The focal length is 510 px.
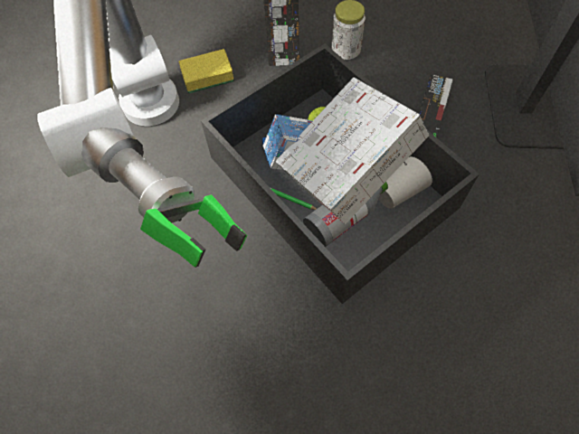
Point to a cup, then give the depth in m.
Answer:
[405,183], 0.923 m

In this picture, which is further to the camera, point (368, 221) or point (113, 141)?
point (368, 221)

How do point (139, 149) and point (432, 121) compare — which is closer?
point (139, 149)

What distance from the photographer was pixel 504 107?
1065 millimetres

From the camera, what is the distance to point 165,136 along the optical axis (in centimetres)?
106.3

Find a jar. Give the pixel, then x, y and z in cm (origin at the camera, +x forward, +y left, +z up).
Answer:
(348, 29), at (106.7, -12.4, 39.4)

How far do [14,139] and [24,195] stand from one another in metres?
0.148

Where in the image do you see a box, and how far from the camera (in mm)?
[353,148], 833 mm

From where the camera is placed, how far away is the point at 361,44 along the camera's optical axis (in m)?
1.138

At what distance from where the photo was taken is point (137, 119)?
105.7cm

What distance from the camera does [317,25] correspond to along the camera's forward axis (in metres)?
1.203

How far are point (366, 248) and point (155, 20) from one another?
76.5 cm

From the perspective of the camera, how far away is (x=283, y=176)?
3.302 ft

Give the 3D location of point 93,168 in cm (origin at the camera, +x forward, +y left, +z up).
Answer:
(66.2, 25.5, 6.3)

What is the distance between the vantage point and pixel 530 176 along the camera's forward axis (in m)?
0.997

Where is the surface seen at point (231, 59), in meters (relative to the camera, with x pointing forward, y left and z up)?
(1.160, 0.133, 0.360)

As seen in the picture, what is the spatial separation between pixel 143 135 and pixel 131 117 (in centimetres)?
4.2

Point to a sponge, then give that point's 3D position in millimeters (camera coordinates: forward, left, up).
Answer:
[206,70], at (1096, 179, 315)

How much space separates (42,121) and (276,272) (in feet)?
1.487

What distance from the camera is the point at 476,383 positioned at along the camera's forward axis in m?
0.819

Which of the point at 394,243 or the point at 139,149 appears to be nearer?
the point at 139,149
